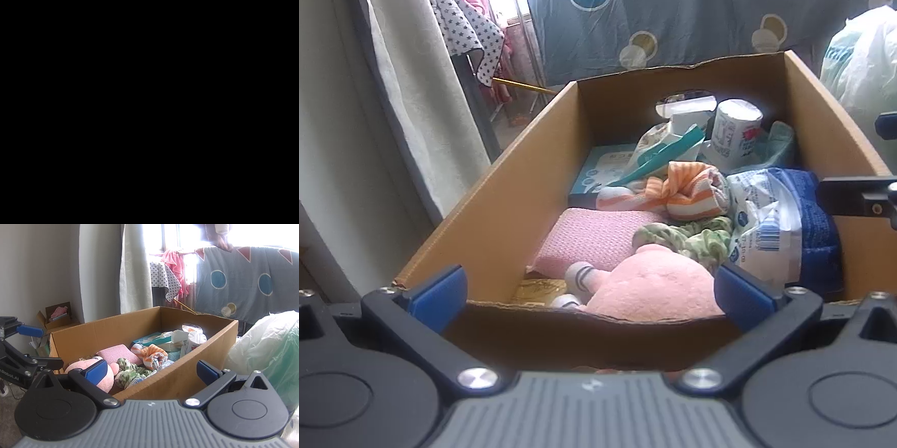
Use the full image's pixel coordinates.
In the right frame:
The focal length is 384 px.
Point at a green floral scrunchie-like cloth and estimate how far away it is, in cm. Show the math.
Pixel: (684, 236)
Opposite edges: (636, 230), (728, 245)
Size in the image = sqrt((728 - 636)**2 + (245 - 230)**2) = 93 px
Actual size ~ 7.3 cm
Depth = focal length * actual size / size in the image = 384 * 7.3 / 93 = 30.1 cm
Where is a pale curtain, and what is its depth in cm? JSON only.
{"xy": [404, 36], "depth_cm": 63.1}
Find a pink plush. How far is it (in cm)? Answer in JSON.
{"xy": [654, 288], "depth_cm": 20.0}
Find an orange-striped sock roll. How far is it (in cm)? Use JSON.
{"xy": [689, 186], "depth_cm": 33.4}
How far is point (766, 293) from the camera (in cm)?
9.2
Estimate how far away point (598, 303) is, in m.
0.21
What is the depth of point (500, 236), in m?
0.30
